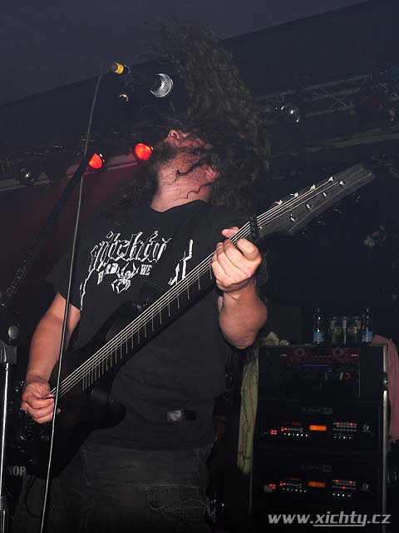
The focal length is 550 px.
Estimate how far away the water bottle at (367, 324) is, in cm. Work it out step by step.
Edge pixels: (367, 308), (367, 343)
Physical size ≈ 20.8 cm
Size in the image = 343 − 308 = 35 px
Distance from the camera = focal length × physical size / size in the image = 550 × 20.8 / 35 = 326.9 cm
